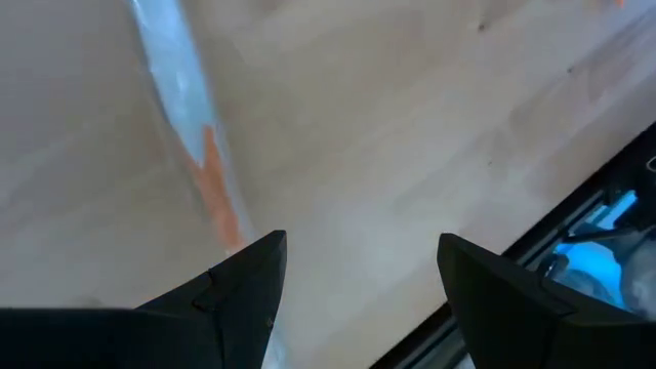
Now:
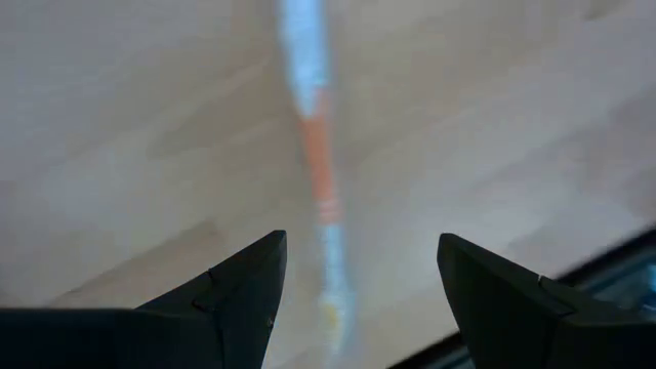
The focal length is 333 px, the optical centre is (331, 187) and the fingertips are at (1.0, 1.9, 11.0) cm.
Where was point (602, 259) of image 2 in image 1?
[523, 241]
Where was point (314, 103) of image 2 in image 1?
[205, 144]
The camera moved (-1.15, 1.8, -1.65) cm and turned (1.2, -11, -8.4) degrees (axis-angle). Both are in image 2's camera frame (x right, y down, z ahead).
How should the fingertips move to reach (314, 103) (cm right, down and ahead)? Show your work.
Match in image 1: (205, 144)
Lens distortion: small
Corrected for the turn = (205, 144) rotated by (-1.2, 11, 8.4) degrees = (281, 141)
Disparity in y = 141 - 103 = 38 px
Pixels from centre = 141 - 187 = -46 px
Depth = (focal length × move down - pixels from centre × move ahead) / disparity = (333 × 1.8 - (-46) × (-1.65)) / 38 = (599.4 - 75.9) / 38 = 523.5 / 38 = 13.8 cm
Right of the camera = (x - centre x) × depth / focal length = (314 - 331) × 13.8 / 333 = -0.7 cm
Down from the camera = (y - centre y) × depth / focal length = (103 - 187) × 13.8 / 333 = -3.5 cm
Offset = (right, down, depth) - fingertips = (-0.7, -3.5, 13.8) - (1.0, 1.9, 11.0) = (-1.7, -5.4, 2.8) cm
Is that point where the fingertips would close? no
